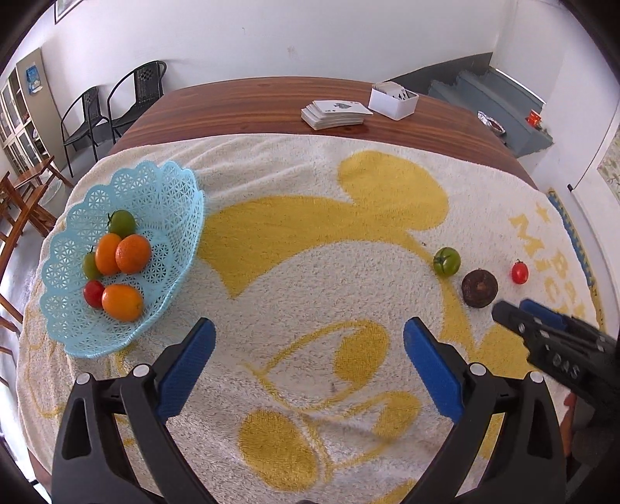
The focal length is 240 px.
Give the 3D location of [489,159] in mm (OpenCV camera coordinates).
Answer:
(393, -203, 372)

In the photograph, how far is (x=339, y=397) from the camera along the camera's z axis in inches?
5.81

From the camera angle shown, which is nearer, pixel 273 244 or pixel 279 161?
pixel 273 244

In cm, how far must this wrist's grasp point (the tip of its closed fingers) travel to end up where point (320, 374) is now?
6.6

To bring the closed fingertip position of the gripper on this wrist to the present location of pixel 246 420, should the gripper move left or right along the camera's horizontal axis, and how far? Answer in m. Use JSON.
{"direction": "left", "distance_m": 0.045}

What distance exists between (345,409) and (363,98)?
0.570m

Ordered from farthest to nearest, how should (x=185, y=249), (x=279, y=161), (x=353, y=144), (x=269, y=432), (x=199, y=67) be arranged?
(x=199, y=67)
(x=353, y=144)
(x=279, y=161)
(x=185, y=249)
(x=269, y=432)

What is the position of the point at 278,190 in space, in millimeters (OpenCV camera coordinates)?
(-33, -72, 260)

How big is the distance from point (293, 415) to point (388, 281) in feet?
0.462

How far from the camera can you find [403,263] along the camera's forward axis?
22.0cm

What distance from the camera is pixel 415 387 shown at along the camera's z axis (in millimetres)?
157

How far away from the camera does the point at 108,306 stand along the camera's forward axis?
0.147 meters

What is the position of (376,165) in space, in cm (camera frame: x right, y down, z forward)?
(9.3, -12.0, 29.9)

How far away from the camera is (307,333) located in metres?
0.182

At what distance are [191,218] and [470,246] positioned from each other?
30.7cm

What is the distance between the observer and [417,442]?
129mm

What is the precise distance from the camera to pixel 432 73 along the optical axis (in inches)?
49.36

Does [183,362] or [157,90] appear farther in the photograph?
[157,90]

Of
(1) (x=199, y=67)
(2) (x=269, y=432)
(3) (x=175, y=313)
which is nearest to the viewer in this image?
(2) (x=269, y=432)

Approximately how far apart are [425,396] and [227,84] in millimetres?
734

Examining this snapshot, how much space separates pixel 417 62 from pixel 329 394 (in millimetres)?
2043

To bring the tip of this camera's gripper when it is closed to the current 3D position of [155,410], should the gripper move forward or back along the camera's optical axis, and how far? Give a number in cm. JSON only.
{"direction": "back", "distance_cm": 8.1}

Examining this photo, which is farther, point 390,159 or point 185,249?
point 390,159

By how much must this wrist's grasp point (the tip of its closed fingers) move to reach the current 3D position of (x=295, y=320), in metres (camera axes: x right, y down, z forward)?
(-0.009, 0.019, 0.056)

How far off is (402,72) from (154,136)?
1.810 m

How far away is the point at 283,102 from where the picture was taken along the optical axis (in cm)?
41.4

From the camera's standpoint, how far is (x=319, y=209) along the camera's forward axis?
0.820ft
